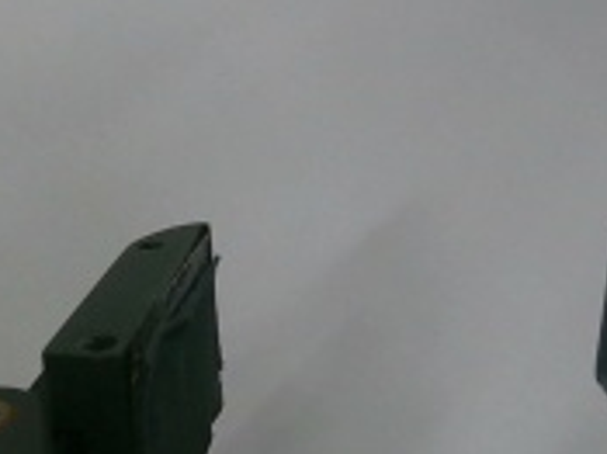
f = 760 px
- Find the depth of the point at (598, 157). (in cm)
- About 17.9 centimetres.
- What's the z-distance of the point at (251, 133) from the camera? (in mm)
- Estimated at 173 millimetres.
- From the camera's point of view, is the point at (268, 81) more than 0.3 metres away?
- No.
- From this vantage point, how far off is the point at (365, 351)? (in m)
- Close to 0.154 metres.
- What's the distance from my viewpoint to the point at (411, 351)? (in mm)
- Close to 155 millimetres.
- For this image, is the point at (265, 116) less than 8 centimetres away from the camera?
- No.
